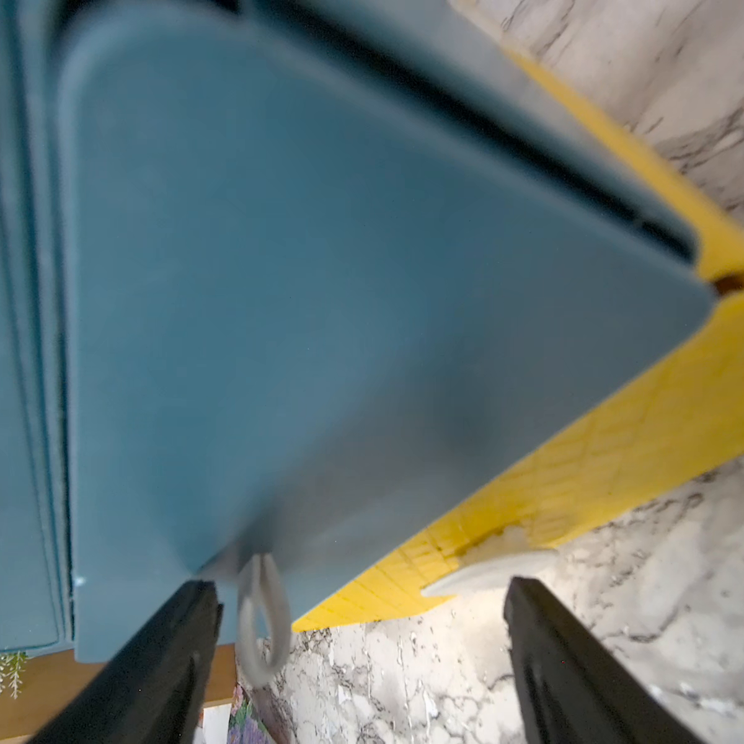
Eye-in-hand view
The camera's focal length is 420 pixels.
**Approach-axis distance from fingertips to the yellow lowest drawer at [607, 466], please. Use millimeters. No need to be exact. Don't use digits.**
fifteen millimetres

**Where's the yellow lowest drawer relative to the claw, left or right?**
right

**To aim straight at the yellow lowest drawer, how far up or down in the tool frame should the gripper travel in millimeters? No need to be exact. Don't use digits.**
up by twenty-six millimetres

